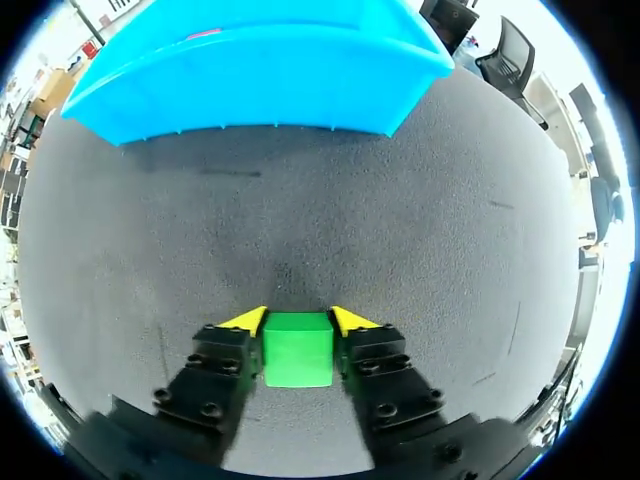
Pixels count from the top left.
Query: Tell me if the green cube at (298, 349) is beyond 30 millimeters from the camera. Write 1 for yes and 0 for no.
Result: 1
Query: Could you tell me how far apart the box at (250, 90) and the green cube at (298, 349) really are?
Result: Best guess: 12.2 centimeters.
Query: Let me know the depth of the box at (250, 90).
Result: I'd say 8.3 centimeters.
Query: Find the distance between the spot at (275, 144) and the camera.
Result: Estimated at 11.1 centimeters.
